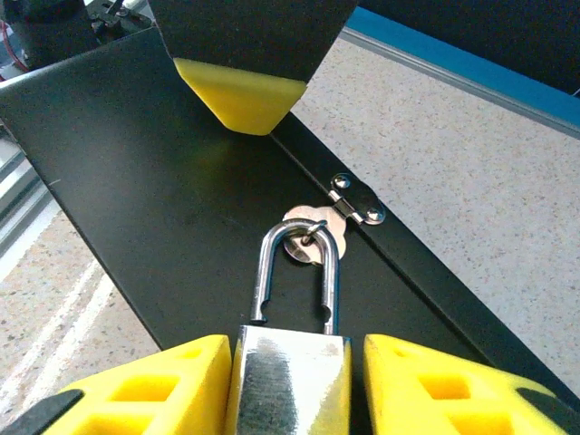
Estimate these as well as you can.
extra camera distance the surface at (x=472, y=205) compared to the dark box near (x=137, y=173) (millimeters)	253
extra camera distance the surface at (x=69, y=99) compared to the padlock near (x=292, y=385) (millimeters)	48
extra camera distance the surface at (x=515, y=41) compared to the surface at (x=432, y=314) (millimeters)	366
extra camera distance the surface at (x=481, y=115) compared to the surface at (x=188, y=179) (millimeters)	320
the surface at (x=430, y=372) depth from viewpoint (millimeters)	70
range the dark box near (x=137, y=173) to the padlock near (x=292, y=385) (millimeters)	82
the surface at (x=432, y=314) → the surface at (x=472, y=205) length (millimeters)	301
